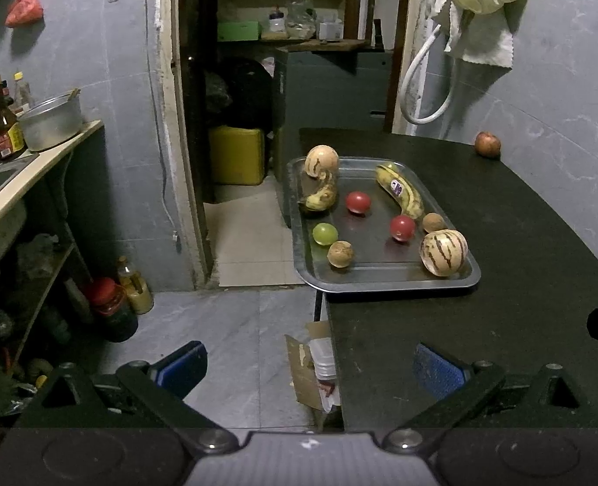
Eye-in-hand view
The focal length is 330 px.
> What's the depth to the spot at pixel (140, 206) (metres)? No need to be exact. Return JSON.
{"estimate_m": 1.05}
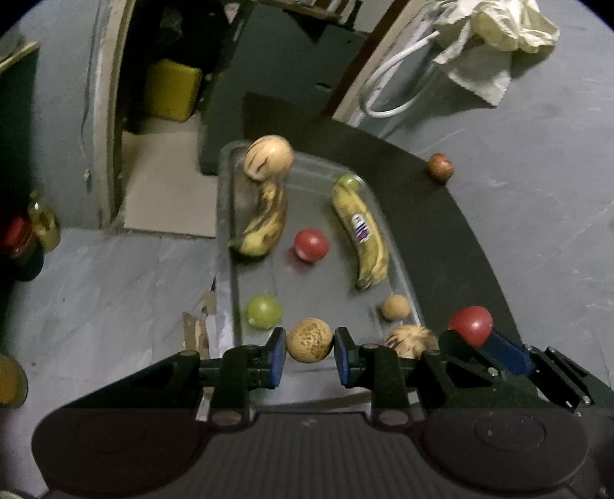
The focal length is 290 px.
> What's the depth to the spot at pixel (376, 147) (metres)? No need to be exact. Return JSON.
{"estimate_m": 0.52}
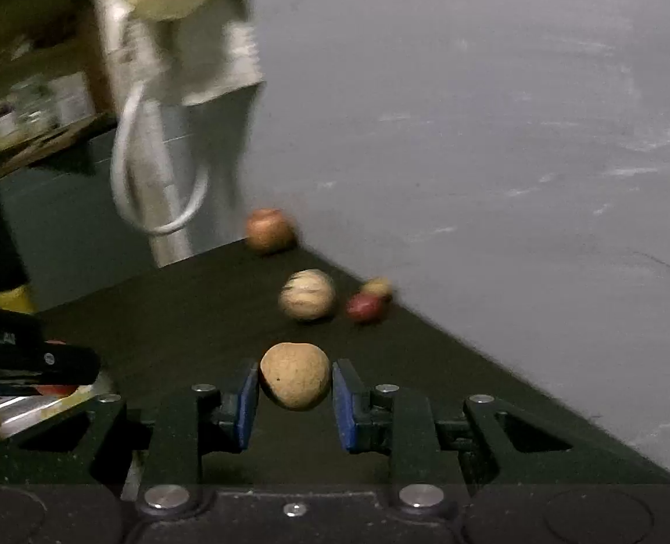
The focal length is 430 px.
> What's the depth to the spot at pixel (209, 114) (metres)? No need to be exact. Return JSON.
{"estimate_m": 0.75}
